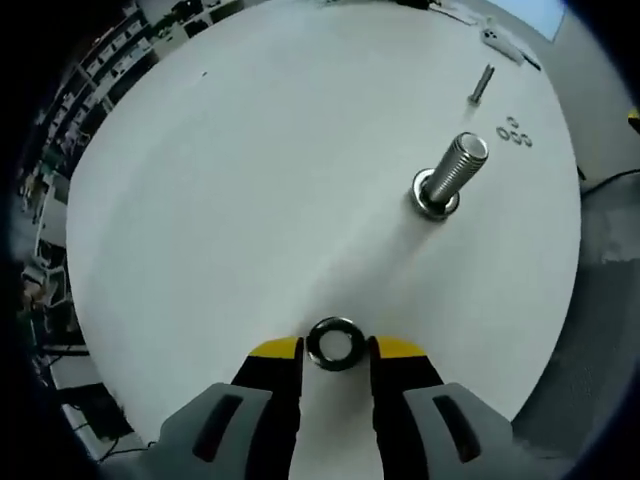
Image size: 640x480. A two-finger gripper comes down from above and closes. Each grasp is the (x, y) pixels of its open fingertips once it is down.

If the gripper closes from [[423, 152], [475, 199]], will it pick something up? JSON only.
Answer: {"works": true}

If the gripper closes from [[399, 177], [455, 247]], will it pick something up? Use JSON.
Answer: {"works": false, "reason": "misses"}

